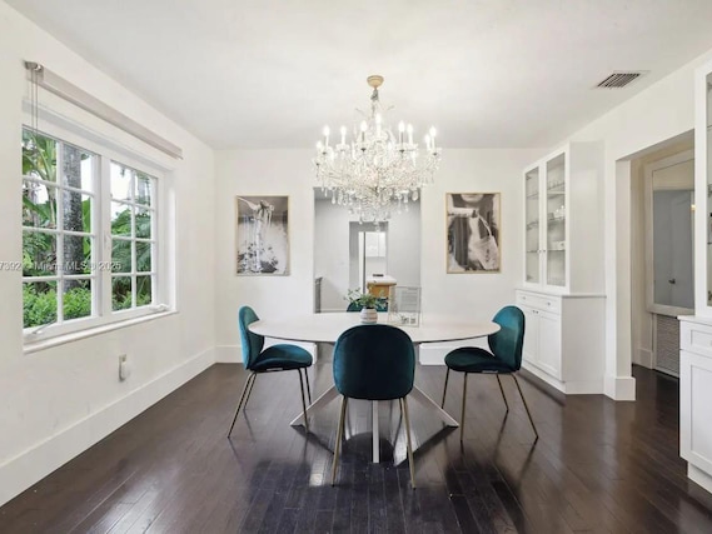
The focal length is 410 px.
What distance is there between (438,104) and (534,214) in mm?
1826

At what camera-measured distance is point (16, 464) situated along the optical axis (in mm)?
2133

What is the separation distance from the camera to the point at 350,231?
8764 mm

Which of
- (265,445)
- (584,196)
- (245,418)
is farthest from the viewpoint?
(584,196)

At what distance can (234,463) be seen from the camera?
2434 mm

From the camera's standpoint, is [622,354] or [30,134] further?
[622,354]

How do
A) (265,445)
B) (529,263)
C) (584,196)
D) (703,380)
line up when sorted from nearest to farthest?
(703,380) → (265,445) → (584,196) → (529,263)

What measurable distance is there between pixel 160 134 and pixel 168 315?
5.34ft

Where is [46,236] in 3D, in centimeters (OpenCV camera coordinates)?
(-189, -18, 256)

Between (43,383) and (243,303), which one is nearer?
(43,383)

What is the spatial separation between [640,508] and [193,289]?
4.03m

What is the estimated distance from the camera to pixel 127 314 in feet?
11.0

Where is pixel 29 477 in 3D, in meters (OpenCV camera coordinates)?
(-1.72, 1.11, 2.21)

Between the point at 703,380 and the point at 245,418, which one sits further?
the point at 245,418

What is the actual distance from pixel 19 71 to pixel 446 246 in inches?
156

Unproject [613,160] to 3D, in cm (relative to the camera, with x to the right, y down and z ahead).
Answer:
(227, -94, 355)

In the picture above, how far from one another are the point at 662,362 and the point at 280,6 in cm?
494

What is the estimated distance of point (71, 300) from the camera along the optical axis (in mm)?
2779

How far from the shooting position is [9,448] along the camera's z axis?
211 cm

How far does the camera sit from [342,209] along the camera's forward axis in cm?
846

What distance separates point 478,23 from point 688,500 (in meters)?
2.70

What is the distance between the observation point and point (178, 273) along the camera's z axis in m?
4.04

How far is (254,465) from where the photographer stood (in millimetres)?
2399
